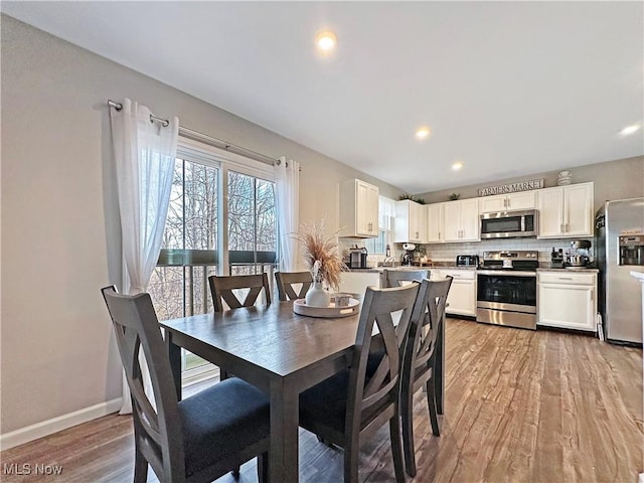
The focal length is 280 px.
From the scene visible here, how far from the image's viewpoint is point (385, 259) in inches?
208

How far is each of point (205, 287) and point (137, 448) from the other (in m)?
1.61

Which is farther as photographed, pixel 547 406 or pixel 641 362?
pixel 641 362

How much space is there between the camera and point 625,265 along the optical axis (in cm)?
350

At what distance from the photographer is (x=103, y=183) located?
2.01 metres

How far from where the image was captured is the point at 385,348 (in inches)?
47.3

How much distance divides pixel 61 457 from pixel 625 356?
499cm

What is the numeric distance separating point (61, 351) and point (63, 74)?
1812 millimetres

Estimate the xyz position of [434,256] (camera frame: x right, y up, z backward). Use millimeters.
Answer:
(2337, -304, -5871)

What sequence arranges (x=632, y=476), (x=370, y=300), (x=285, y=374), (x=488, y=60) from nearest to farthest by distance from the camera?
1. (x=285, y=374)
2. (x=370, y=300)
3. (x=632, y=476)
4. (x=488, y=60)

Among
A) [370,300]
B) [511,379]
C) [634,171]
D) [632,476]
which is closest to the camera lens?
[370,300]

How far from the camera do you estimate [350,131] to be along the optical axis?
3.18 meters

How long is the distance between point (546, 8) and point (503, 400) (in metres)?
2.60

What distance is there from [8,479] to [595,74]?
176 inches

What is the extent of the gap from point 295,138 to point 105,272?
234cm

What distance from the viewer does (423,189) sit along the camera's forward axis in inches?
228

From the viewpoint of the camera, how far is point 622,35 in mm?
1784

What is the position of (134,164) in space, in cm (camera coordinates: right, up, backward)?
(-138, 56, -207)

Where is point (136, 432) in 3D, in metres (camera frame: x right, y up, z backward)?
(-0.74, -0.76, -1.12)

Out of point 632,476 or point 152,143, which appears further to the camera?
point 152,143

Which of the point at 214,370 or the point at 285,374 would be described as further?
the point at 214,370

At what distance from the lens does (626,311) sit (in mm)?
3465

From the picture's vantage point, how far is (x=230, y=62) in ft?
6.75
